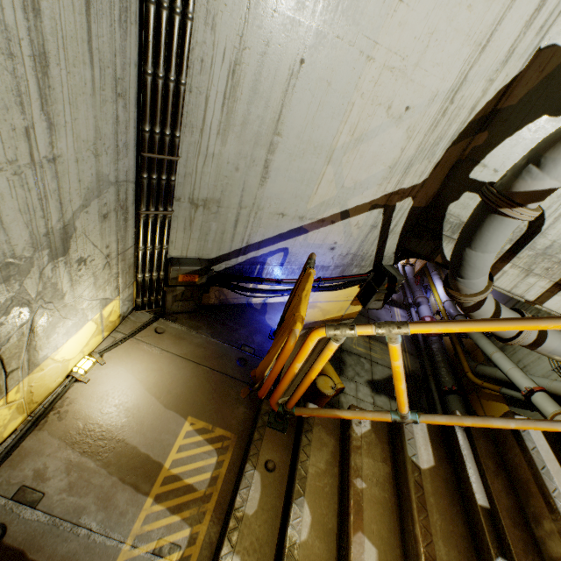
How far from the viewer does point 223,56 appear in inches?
87.9

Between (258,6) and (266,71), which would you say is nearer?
(258,6)

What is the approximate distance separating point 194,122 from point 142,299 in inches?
85.2

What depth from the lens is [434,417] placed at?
2322 mm

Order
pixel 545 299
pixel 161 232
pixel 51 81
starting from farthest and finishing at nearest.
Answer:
pixel 545 299 → pixel 161 232 → pixel 51 81

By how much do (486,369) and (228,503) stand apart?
1264 cm

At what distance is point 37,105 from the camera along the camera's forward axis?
150 cm

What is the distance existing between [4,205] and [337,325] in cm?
210

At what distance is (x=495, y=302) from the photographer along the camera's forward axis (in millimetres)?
4512

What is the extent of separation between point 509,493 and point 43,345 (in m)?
3.74

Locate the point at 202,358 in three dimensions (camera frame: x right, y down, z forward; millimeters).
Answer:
(-939, 949, 3395)

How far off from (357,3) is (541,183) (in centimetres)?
252

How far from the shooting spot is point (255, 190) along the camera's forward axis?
3135 mm

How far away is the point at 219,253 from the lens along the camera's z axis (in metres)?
3.55

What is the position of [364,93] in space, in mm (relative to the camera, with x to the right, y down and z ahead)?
(848, -1895, 2840)

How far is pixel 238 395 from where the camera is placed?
126 inches

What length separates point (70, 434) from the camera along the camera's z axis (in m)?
2.43

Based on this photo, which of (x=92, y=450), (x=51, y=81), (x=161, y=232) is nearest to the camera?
(x=51, y=81)

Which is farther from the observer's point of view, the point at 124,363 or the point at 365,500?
the point at 124,363

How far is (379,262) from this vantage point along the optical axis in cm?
498

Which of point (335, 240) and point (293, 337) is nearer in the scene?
point (293, 337)

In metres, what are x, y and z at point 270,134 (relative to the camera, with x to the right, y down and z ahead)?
(-0.10, -1.45, 2.78)

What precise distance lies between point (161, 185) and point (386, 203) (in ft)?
9.81
